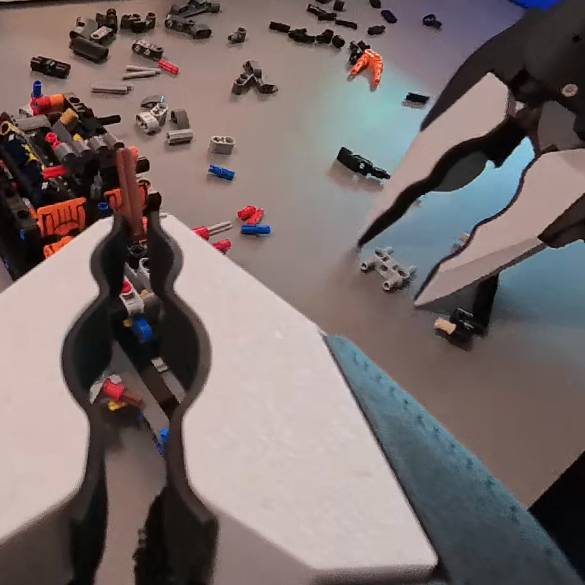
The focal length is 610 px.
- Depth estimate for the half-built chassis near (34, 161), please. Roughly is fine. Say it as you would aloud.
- twenty-seven centimetres
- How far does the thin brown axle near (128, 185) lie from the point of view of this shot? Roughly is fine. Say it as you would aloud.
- fourteen centimetres
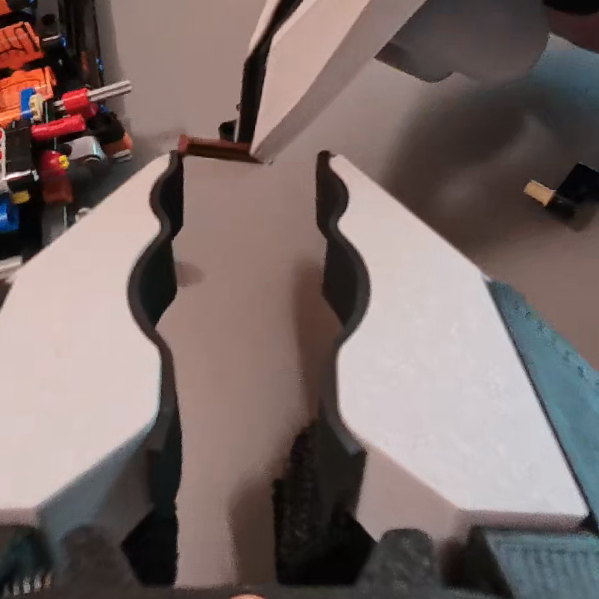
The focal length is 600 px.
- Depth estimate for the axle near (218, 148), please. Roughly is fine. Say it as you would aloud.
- fourteen centimetres
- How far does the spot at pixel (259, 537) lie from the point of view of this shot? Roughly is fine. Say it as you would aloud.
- seventeen centimetres
